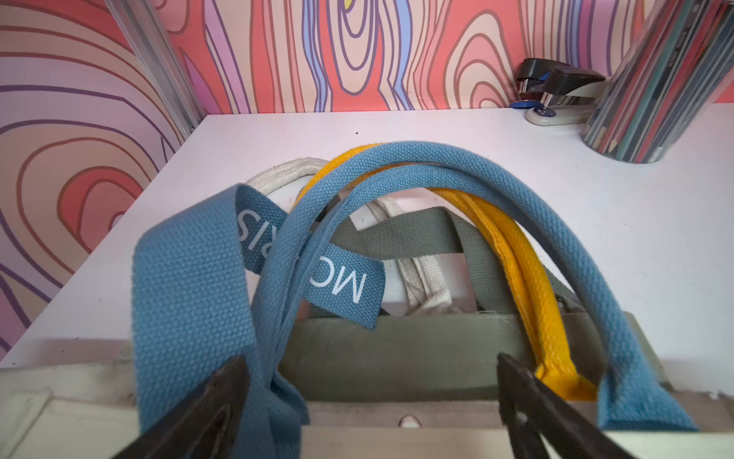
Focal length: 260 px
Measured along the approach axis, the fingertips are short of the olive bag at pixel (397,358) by 33 mm.
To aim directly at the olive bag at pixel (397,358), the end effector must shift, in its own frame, down.
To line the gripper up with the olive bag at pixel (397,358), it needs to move 15 mm right.
